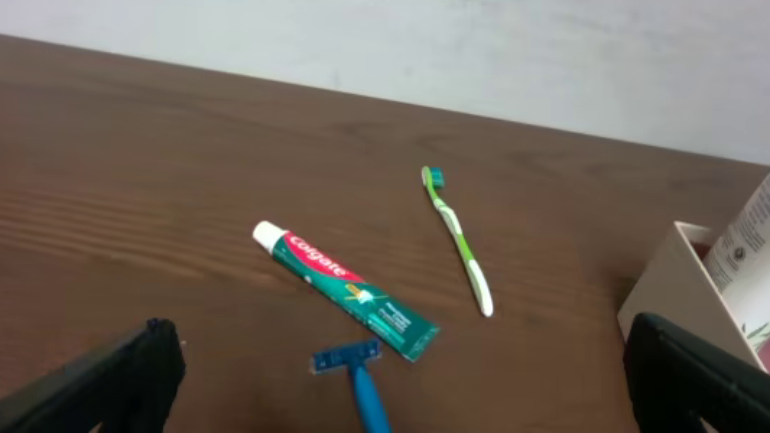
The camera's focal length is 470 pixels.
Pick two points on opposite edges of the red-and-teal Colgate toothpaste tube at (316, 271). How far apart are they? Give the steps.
Real span ~ 14.6 cm
Endpoints: (254, 229), (425, 345)
Span in the image = sqrt((425 - 254)**2 + (345 - 229)**2) = 207 px
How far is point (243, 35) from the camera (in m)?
0.579
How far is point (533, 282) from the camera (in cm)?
36.8
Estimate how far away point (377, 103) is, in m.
0.604
